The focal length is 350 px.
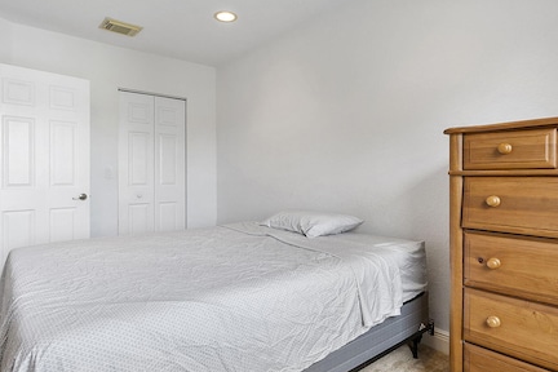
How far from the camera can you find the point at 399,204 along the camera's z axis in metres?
2.42

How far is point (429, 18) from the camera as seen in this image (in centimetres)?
219

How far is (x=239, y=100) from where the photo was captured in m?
4.02

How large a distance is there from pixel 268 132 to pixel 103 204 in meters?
1.90

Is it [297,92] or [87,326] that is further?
[297,92]

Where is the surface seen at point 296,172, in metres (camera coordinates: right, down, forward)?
(0.17, -0.14, 3.28)

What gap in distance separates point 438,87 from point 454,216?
1.02 metres

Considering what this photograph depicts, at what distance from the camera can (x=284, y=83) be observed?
3.37 m

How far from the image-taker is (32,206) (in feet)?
10.4

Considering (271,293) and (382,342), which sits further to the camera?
(382,342)

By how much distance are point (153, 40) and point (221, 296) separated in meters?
3.12

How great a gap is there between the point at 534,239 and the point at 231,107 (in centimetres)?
341

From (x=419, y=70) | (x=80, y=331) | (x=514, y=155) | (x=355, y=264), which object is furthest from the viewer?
(x=419, y=70)

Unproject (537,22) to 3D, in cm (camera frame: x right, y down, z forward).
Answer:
(138, -87, 174)

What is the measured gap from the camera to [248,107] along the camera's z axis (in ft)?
12.7

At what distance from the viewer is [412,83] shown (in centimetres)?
231

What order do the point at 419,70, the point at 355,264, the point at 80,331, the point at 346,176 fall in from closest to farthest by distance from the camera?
the point at 80,331, the point at 355,264, the point at 419,70, the point at 346,176

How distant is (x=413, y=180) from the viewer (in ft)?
7.61

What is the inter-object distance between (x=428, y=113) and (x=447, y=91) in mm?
178

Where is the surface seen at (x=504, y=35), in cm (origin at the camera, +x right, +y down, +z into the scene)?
(128, -86, 187)

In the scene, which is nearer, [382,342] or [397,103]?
[382,342]

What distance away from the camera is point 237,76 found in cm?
404

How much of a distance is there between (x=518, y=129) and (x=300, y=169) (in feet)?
6.69
